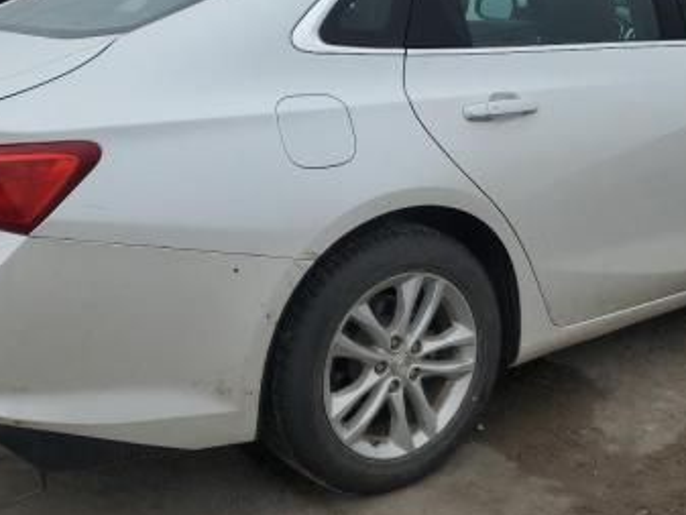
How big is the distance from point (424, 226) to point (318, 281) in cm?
36

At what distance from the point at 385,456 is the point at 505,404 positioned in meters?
0.73

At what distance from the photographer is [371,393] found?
9.11 feet

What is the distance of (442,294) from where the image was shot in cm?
284

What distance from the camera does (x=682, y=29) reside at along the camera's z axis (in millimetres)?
3317

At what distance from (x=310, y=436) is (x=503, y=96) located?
1.03 m

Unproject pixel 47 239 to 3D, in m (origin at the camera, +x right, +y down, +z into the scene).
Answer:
(-0.61, -0.04, 2.23)

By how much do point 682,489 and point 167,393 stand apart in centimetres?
144

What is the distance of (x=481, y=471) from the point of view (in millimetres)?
3041

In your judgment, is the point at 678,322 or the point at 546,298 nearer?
the point at 546,298

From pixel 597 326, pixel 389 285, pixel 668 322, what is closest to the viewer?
pixel 389 285

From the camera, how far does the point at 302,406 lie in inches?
102

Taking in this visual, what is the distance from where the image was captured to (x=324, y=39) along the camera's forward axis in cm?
263

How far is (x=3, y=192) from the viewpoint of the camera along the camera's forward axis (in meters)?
2.23

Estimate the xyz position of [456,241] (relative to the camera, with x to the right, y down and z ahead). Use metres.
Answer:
(0.31, -0.04, 2.86)

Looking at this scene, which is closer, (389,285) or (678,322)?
(389,285)

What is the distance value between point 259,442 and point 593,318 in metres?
1.08

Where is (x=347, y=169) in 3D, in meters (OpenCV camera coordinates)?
(0.01, -0.21, 2.52)

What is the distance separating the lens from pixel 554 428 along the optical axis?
327 cm

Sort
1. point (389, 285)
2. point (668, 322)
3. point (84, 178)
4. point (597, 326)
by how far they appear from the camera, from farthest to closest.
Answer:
point (668, 322)
point (597, 326)
point (389, 285)
point (84, 178)

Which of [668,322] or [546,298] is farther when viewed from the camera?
[668,322]

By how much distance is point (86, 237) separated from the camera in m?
2.25

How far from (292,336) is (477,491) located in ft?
2.52
